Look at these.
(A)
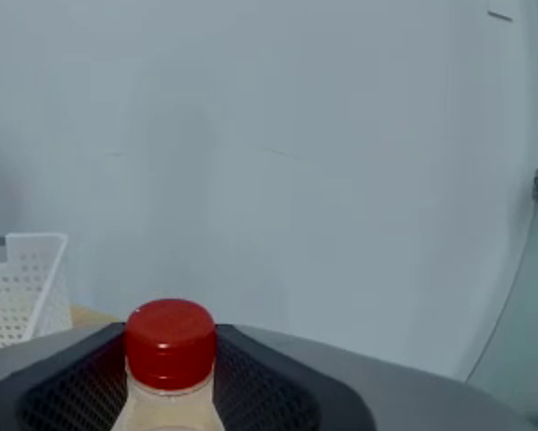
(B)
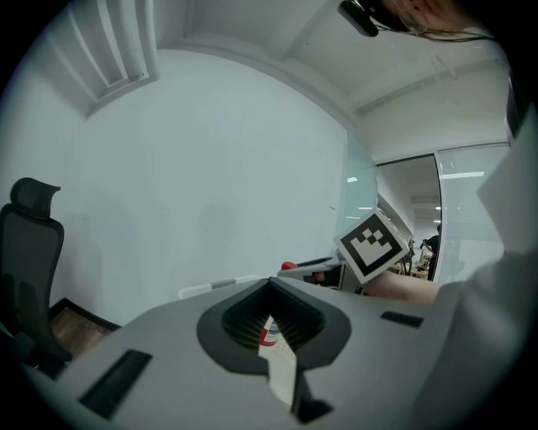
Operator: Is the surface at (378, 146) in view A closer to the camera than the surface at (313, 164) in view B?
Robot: yes
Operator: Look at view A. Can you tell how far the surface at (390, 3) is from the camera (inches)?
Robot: around 22.3 in
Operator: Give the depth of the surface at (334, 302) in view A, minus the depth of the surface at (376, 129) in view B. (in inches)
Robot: -30.0 in
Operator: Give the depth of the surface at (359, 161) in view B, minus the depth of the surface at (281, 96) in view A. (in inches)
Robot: 27.4 in
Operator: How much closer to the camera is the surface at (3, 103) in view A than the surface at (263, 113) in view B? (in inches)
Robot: 10.0 in
